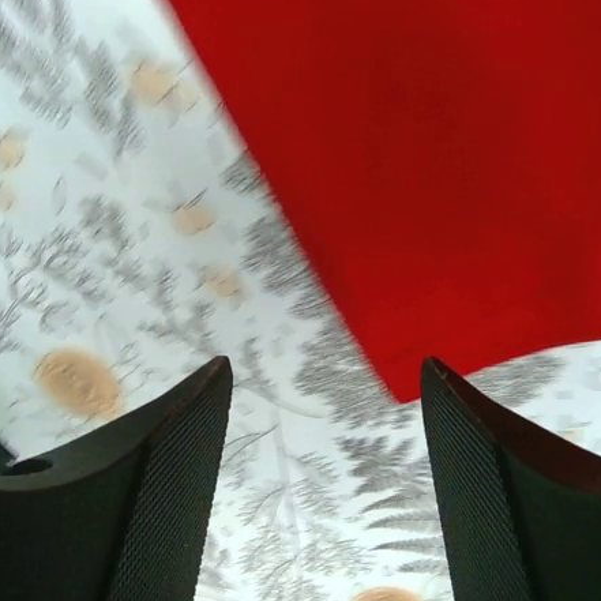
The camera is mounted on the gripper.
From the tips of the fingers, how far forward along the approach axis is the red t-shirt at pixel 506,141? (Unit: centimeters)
The red t-shirt at pixel 506,141 is 6.1 cm ahead.

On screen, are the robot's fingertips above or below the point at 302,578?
In the 2D image, the robot's fingertips are above the point at 302,578.

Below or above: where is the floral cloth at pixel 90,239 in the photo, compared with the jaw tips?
In the photo, the floral cloth at pixel 90,239 is above the jaw tips.

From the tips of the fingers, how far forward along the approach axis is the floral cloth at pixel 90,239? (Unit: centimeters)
The floral cloth at pixel 90,239 is 6.1 cm ahead.

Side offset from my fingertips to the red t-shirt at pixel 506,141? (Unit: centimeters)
It's 5.8 cm right.

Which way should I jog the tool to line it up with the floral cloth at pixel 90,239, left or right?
Left!

